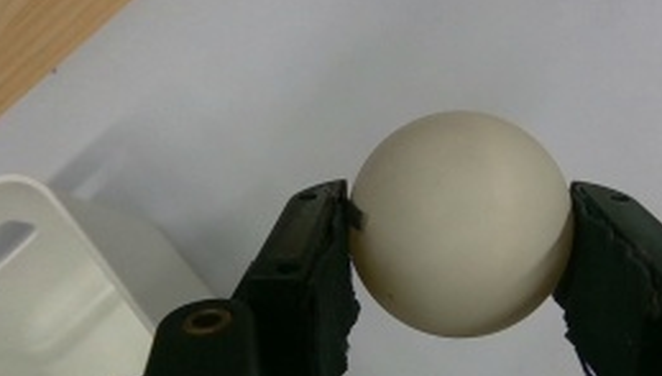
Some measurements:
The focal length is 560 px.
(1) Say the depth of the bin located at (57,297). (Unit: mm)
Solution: ~298 mm.
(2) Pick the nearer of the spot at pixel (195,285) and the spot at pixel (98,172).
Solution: The spot at pixel (195,285).
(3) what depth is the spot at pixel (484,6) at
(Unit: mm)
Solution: ~292 mm.
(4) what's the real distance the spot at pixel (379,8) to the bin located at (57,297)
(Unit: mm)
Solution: ~224 mm.
